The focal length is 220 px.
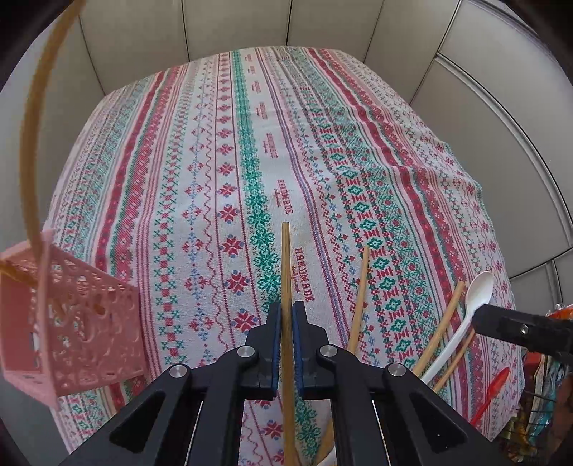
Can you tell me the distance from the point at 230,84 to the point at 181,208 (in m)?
0.231

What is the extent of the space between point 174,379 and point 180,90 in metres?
0.373

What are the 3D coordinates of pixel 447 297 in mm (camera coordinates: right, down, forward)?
(156, 44, 170)

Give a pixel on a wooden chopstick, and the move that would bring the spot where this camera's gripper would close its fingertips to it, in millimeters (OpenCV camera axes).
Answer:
(285, 258), offset (-1, -30, 13)

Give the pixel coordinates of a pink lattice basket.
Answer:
(82,322)

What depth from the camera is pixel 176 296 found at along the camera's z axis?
0.148m

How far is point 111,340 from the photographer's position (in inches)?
3.68

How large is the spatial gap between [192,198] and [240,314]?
4.35 inches

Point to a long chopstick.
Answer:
(36,125)

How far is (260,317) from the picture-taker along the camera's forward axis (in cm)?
15.1

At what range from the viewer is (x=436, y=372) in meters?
0.137

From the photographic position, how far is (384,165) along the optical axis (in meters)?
0.219

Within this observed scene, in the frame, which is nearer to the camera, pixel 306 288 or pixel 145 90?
pixel 306 288

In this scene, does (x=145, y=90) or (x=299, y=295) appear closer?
(x=299, y=295)

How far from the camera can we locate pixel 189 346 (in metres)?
0.137

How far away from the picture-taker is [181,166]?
0.195 meters

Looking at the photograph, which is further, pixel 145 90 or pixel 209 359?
pixel 145 90

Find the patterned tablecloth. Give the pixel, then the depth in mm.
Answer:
(250, 143), 213 mm

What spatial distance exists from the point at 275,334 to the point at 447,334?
0.172m

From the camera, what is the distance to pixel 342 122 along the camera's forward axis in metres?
0.240

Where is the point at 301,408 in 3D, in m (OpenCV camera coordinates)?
(0.010, 0.113, 0.130)
